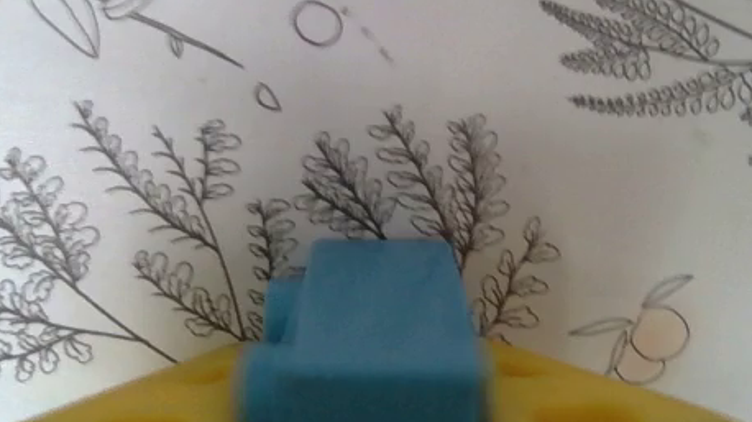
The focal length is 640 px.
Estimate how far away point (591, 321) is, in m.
0.095
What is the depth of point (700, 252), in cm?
9.4
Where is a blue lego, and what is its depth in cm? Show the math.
Pixel: (365, 380)
Opposite edges: (240, 379), (486, 379)
Size in the image = 486 - 240 = 246 px
Actual size ≈ 2.6 cm
Depth = focal length * actual size / size in the image = 640 * 2.6 / 246 = 6.8 cm
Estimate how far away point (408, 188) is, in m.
0.089
